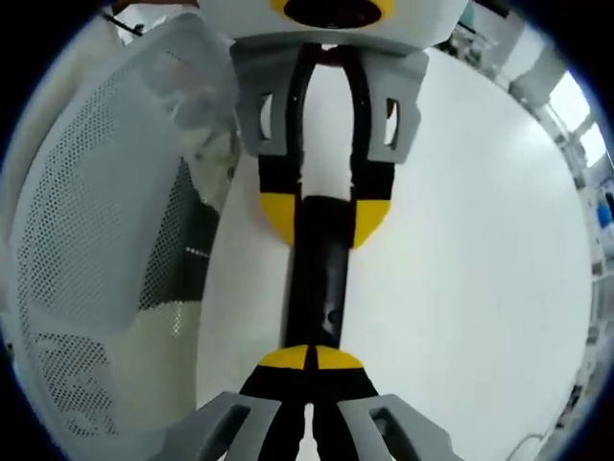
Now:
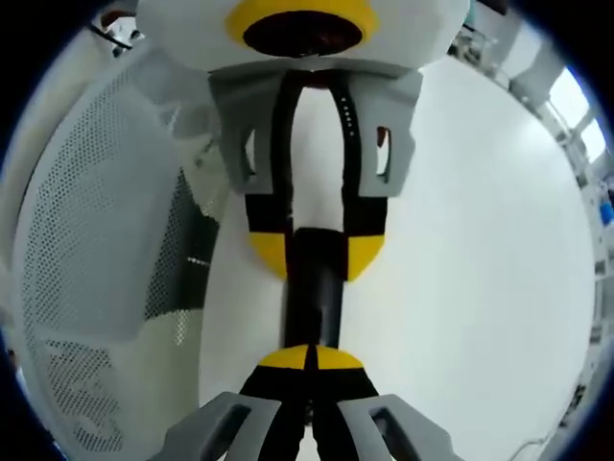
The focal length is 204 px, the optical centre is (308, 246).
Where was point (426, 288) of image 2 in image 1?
[430, 260]
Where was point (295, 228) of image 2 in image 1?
[304, 195]
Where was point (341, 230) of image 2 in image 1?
[347, 198]
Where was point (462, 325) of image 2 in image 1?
[466, 300]
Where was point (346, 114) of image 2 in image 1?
[358, 85]
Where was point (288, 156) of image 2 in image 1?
[302, 122]
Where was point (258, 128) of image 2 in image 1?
[276, 92]
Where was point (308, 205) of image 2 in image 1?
[315, 178]
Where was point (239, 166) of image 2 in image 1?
[255, 129]
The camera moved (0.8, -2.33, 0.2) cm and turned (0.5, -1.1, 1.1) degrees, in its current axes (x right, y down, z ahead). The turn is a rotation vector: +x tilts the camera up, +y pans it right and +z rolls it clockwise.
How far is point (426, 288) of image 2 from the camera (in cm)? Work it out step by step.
In image 1: (430, 260)
Lens distortion: too large to triangulate
Depth ≈ 14.5 cm
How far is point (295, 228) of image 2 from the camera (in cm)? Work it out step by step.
In image 1: (304, 195)
Lens distortion: small
Corrected for the turn = (304, 195) rotated by (-0.5, 1.1, -1.1) degrees = (307, 197)
Disparity in y = 197 − 228 = -31 px
Pixels from centre = 197 − 246 = -49 px
Depth = (focal length × move down − pixels from centre × move ahead) / disparity = (204 × (-2.33) − (-49) × 0.2) / (-31) = (-475.32 − (-9.8)) / (-31) = -465.52 / (-31) = 15.0 cm
